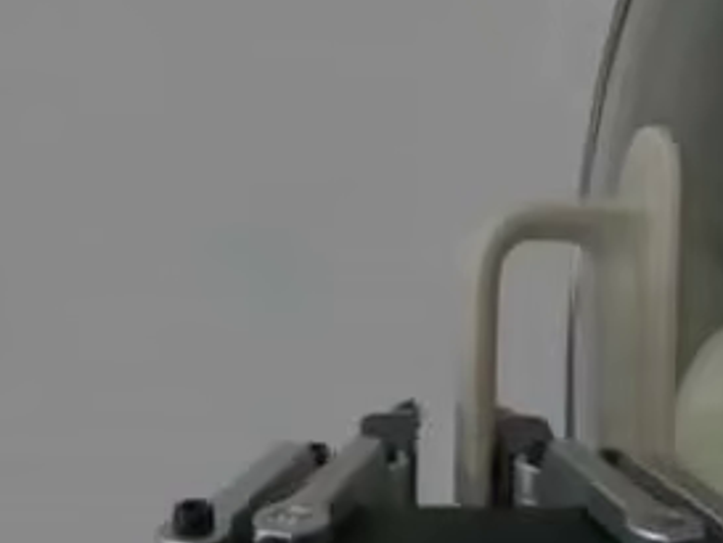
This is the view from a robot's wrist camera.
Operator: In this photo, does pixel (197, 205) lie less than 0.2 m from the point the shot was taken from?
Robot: no
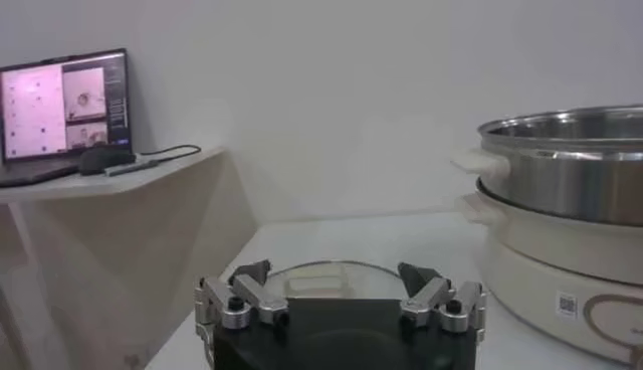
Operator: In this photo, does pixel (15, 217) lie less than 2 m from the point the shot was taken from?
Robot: yes
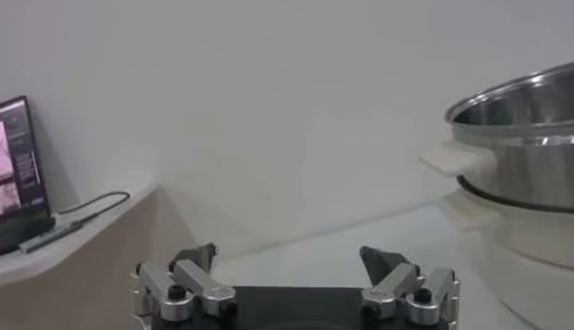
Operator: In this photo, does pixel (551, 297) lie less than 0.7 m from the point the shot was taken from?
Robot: yes
